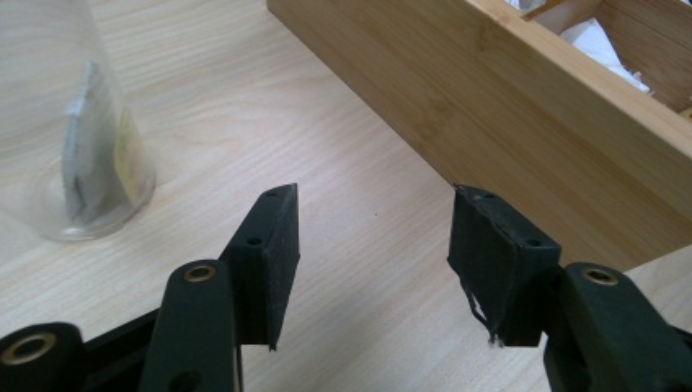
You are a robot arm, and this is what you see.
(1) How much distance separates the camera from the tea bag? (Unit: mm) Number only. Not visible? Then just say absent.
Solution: 111
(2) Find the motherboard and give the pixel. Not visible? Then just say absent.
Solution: absent
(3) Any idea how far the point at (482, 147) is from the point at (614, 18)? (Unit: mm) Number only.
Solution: 83
